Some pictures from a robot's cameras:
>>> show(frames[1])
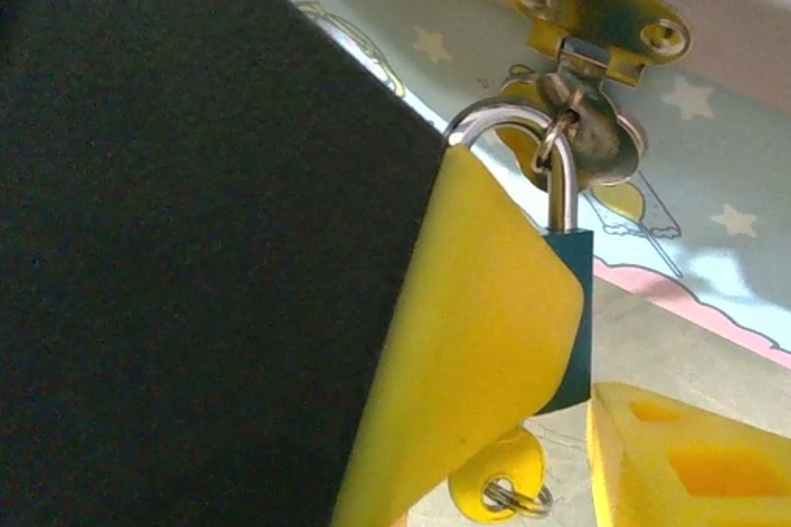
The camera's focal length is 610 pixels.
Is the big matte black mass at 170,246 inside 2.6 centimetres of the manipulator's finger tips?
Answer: No.
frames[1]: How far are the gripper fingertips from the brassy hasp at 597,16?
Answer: The straight-line distance between the gripper tips and the brassy hasp at 597,16 is 6.0 centimetres.
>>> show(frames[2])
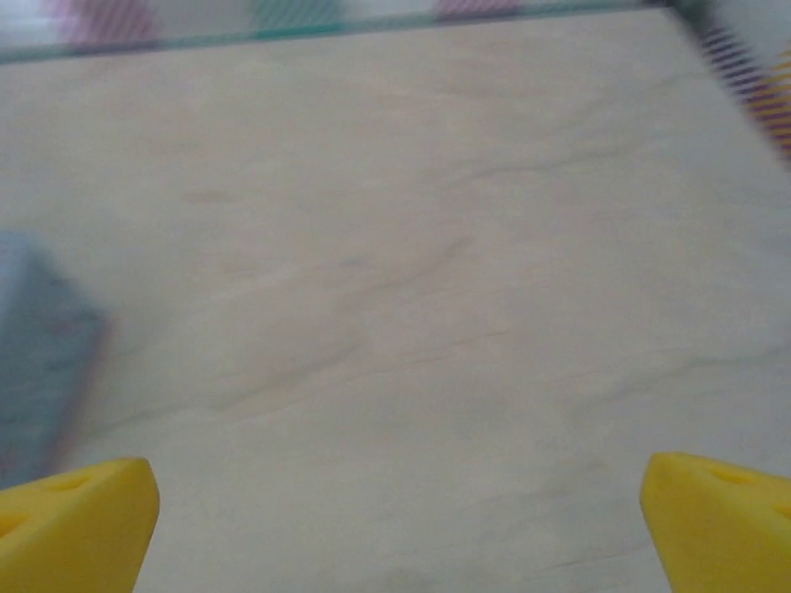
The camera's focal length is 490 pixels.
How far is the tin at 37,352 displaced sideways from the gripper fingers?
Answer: Lining my fingers up with the tin at 37,352 takes a sideways move of 18.3 centimetres left.
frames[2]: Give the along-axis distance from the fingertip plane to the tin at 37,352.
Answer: The remaining forward travel before the fingers are even with the tin at 37,352 is 14.0 centimetres.
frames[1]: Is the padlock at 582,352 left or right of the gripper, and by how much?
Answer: In the left-right direction, the padlock at 582,352 is displaced from the claw by 1.1 centimetres right.
